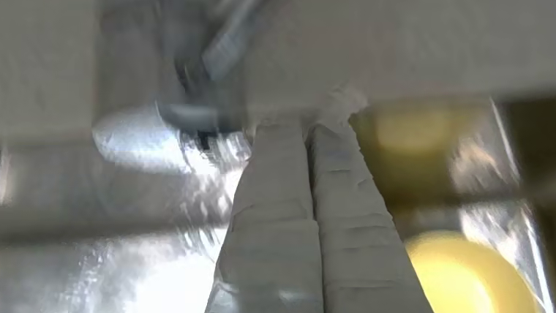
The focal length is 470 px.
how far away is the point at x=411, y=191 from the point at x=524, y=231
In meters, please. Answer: 0.106 m
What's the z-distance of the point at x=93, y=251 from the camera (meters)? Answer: 0.395 m
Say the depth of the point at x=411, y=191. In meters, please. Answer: 0.369 m
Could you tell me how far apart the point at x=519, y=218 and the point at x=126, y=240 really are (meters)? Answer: 0.328 m
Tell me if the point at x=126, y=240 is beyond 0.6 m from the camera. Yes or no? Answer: no
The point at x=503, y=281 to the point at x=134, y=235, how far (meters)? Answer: 0.299 m
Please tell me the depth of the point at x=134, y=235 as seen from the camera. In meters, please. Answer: 0.399 m
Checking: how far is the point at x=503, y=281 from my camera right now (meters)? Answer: 0.367 m
